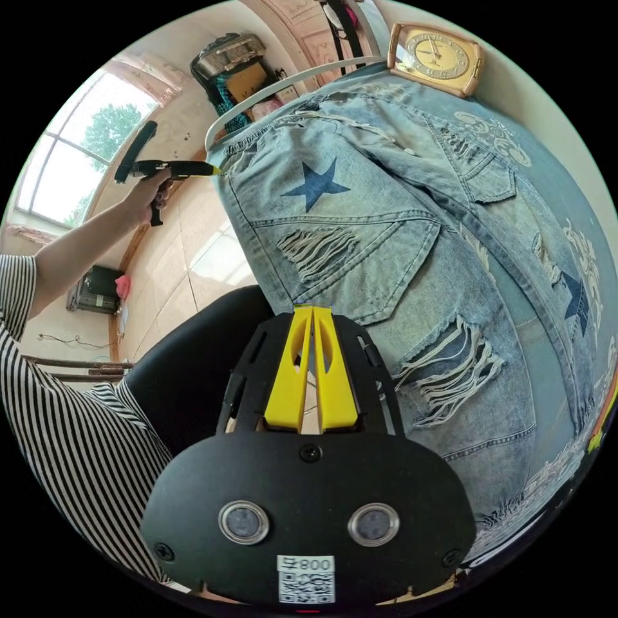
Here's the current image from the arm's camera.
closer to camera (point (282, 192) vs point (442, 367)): point (442, 367)
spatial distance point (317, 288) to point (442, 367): 17 cm
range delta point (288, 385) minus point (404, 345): -11 cm
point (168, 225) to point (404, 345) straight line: 221 cm
